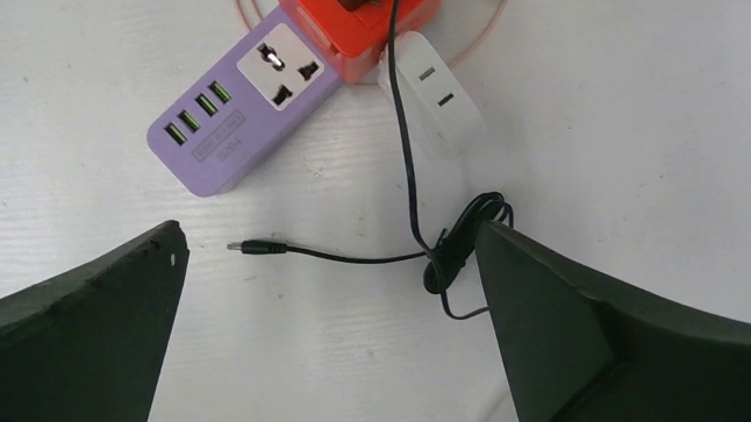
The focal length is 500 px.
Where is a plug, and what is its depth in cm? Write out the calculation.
Location: (440, 107)
Edge pixels: (398, 37), (464, 151)
Span in pixels = √((464 − 398)² + (151 − 37)²) = 132 px
Actual span ≈ 5.3 cm
Distance = focal length × actual span / span in pixels = 500 × 5.3 / 132 = 20.1 cm
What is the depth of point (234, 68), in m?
0.255
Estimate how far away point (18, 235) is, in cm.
30.1
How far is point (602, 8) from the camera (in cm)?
27.8
